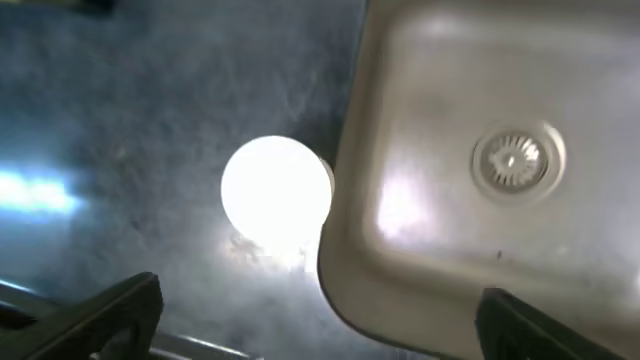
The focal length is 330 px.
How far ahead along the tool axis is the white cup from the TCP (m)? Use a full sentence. Depth-wise, along the approach, the white cup lies in front of the fingers by 0.123 meters.
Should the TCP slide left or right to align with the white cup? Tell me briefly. The white cup is positioned to the gripper's left.
